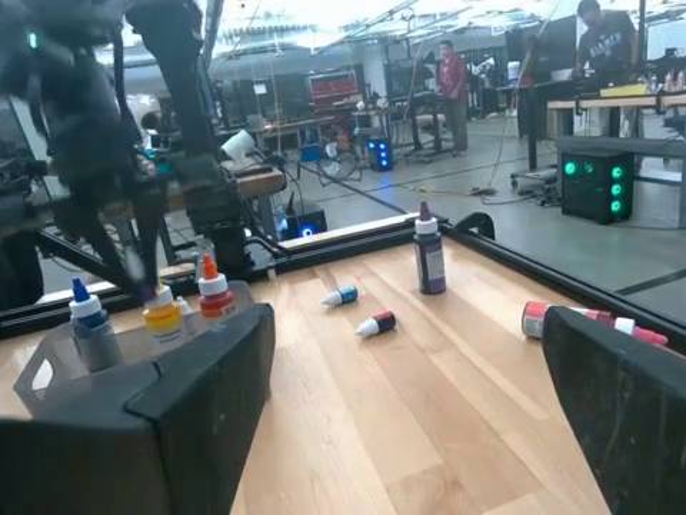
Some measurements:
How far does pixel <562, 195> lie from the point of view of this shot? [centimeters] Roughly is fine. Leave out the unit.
329
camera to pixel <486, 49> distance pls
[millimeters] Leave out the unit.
4383
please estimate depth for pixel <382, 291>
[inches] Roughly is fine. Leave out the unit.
25
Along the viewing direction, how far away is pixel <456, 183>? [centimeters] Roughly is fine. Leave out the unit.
398
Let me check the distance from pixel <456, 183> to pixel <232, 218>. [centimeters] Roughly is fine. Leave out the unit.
351
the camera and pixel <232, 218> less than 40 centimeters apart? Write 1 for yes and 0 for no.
0
